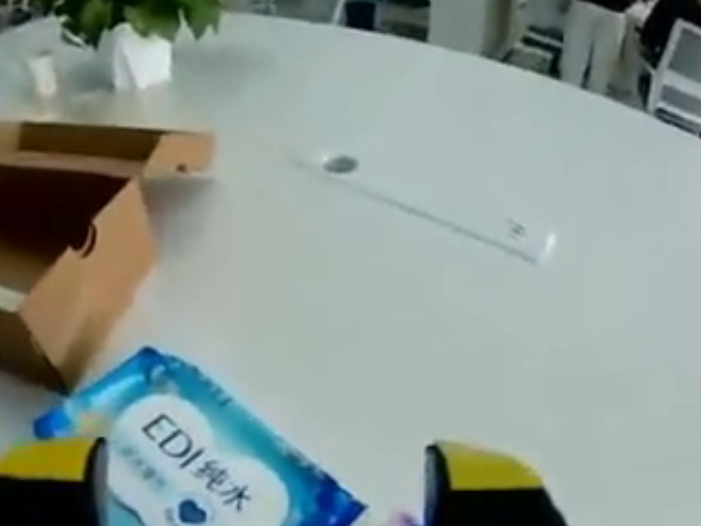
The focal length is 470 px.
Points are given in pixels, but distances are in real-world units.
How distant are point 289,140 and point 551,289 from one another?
360 mm

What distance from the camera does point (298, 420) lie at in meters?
0.291

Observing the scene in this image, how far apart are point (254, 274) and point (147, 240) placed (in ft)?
0.312

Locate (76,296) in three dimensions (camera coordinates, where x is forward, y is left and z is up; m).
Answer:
(0.277, 0.183, -0.026)

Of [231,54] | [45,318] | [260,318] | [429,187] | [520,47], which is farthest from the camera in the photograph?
[520,47]

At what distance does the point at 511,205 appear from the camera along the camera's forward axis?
1.621 feet

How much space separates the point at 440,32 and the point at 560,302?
119.49 inches

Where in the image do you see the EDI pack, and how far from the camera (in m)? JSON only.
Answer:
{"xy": [211, 500], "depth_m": 0.210}

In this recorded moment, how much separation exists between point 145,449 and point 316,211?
0.294 m

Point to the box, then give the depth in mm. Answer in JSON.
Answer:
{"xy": [12, 238], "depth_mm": 395}

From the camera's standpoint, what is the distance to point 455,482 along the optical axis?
0.092 metres

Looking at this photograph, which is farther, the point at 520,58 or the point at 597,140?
the point at 520,58

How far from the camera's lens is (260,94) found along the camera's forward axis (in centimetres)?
69.2

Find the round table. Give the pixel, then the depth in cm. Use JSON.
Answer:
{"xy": [600, 367], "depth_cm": 33.3}

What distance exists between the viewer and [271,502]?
217 mm

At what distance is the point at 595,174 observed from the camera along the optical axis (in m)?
0.564

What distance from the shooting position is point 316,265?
404 mm

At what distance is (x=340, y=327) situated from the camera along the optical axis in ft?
1.162

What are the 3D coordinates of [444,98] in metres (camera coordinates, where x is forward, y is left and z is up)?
(0.718, -0.160, 0.261)

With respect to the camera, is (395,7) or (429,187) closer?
(429,187)
